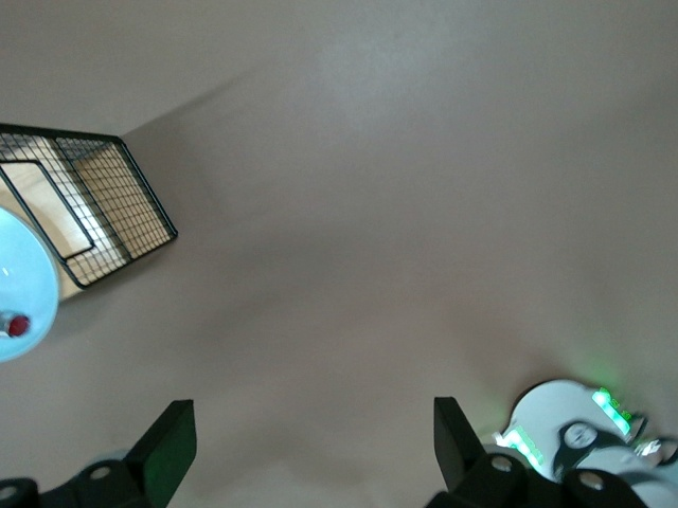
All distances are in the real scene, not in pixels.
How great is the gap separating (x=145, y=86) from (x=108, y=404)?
508 mm

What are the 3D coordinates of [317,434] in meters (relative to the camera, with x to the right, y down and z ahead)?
(-0.042, 0.306, 0.697)

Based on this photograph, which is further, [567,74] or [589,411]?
[589,411]

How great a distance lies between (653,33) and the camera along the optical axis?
0.55m

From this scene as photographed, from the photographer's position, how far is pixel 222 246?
0.61 m

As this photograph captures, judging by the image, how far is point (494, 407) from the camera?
0.69 metres

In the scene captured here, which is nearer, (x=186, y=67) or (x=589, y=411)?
(x=186, y=67)

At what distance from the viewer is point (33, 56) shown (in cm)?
54.1

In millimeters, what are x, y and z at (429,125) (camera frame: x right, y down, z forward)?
(123, -183, 573)

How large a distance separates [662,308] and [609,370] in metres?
0.13

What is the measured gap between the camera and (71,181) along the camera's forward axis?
1.390 ft

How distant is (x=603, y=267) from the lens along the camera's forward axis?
0.63 metres

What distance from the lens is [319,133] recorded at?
0.57 m

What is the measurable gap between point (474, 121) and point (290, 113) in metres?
0.26

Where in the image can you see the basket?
(106,212)

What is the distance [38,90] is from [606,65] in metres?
0.78

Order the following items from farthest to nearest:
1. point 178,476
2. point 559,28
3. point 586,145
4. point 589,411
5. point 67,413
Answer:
point 67,413
point 589,411
point 586,145
point 559,28
point 178,476

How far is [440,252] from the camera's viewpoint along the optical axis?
0.62 metres
